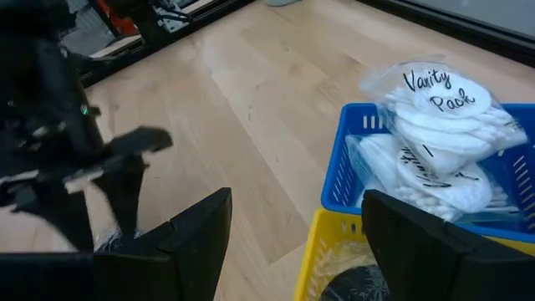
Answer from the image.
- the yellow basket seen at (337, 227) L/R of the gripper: right
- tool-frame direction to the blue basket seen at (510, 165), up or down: down
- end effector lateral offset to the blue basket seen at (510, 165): right: 18.9 cm
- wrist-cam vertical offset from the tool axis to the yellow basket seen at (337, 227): down: 6.4 cm
